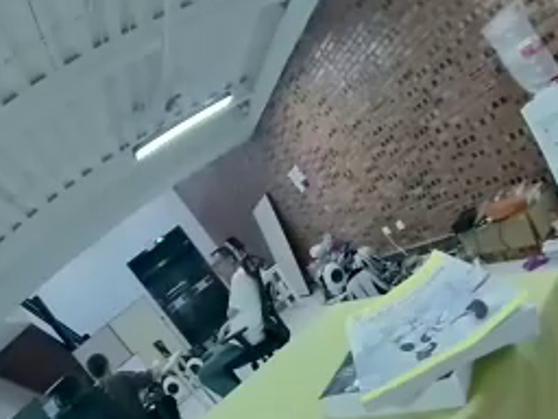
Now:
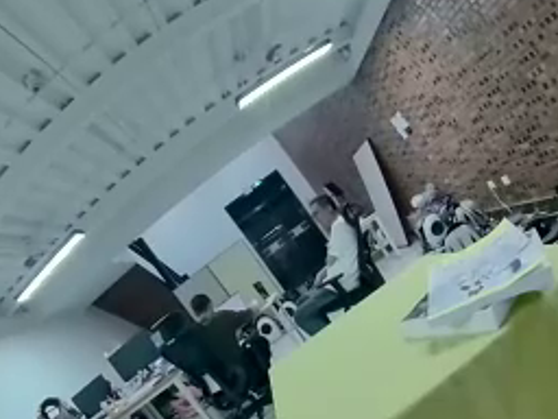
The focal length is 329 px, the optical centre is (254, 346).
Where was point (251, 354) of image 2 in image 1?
[157, 417]
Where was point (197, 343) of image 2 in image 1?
[97, 408]
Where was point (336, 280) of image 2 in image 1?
[241, 334]
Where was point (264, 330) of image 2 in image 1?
[171, 389]
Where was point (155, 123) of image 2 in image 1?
[49, 173]
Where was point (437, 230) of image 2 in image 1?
[336, 277]
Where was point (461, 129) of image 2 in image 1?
[355, 179]
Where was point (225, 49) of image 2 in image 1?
[124, 97]
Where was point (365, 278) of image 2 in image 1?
[270, 330]
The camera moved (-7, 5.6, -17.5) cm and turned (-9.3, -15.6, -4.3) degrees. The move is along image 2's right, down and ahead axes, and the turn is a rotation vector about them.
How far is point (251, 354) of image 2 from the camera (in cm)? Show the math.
Match in image 1: (157, 417)
Lens distortion: small
Corrected for the turn = (157, 417) rotated by (9.3, 15.6, 4.3) degrees = (248, 357)
Disparity in x = 248 - 251 = -3 px, too small to triangulate
Depth by eye ~ 260.4 cm
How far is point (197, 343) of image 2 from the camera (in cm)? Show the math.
Match in image 1: (97, 408)
Lens distortion: too large to triangulate
Depth by eye ~ 248.8 cm
